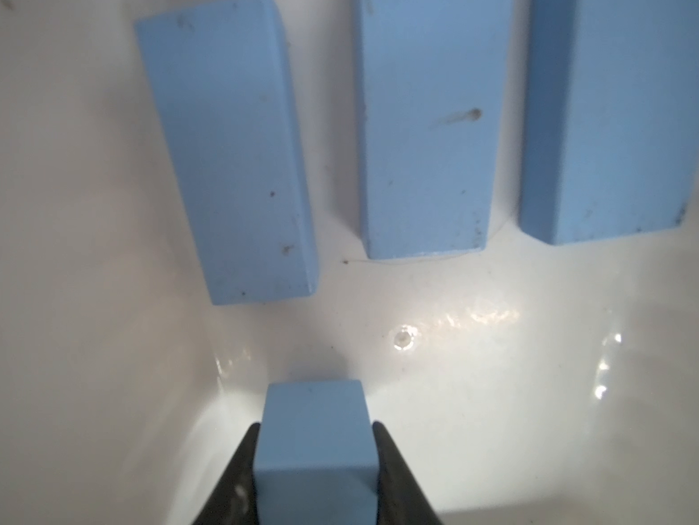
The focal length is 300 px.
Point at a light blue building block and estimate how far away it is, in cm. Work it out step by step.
Position in the image: (316, 451)
Endpoints: (255, 452), (376, 452)
Size in pixels = 376 - 255 = 121 px
True size ≈ 3.1 cm
Depth = focal length * true size / size in pixels = 300 * 3.1 / 121 = 7.7 cm
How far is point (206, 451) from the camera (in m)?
0.10
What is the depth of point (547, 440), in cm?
10.8
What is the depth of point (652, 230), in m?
0.07
